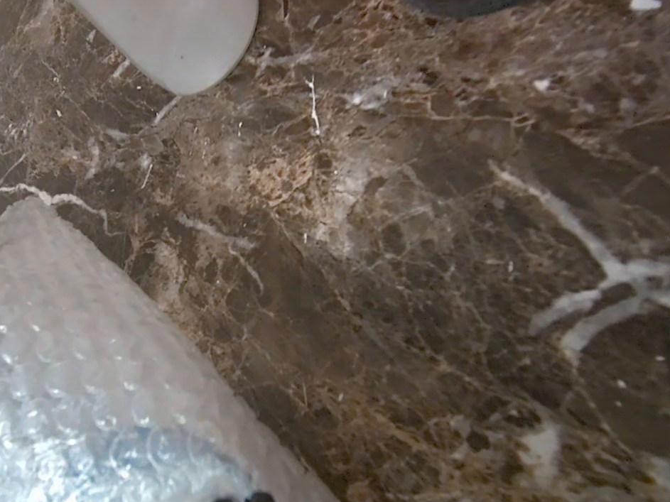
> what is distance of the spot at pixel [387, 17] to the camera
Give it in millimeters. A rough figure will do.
191 millimeters.
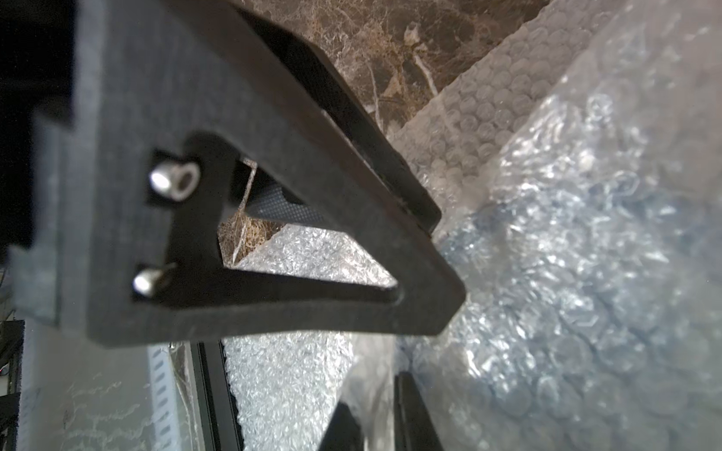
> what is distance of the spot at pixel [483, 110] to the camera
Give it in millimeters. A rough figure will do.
159 millimeters.
